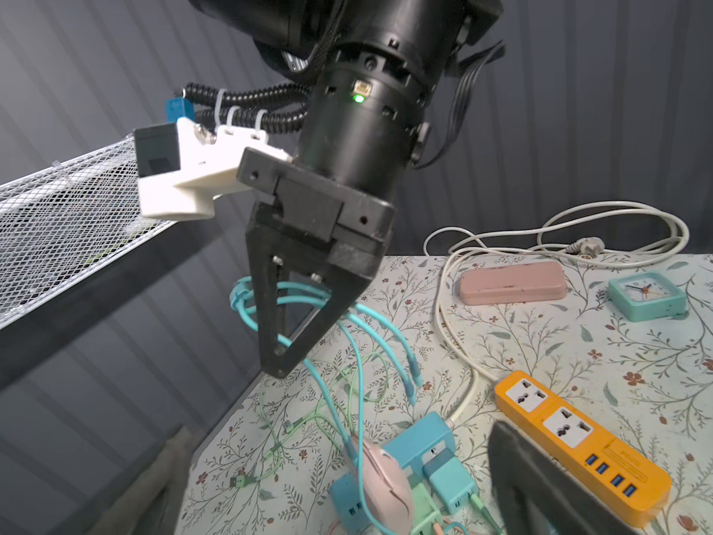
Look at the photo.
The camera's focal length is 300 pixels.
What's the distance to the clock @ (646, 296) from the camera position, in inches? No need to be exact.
18 in
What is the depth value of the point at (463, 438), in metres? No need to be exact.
0.40 m
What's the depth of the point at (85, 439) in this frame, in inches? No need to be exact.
17 in
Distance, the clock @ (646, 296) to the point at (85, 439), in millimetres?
832 mm
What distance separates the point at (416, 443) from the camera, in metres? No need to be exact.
0.36 m
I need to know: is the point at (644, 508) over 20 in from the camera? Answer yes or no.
no
